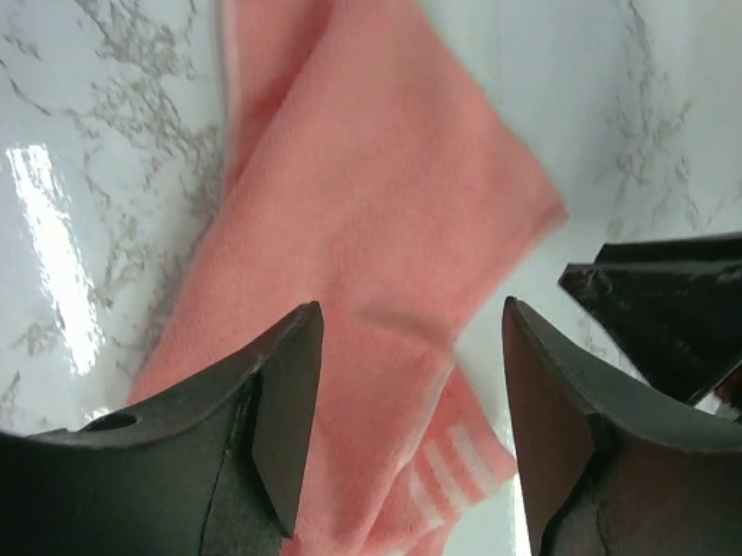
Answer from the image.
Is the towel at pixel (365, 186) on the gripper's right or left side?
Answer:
Looks like left.
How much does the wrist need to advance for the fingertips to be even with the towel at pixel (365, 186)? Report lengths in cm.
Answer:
Close to 11.8 centimeters.
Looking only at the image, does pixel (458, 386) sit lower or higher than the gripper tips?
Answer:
In the image, pixel (458, 386) appears lower than the gripper tips.
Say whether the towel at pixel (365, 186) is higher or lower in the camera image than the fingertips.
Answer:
In the camera image, the towel at pixel (365, 186) appears higher than the fingertips.
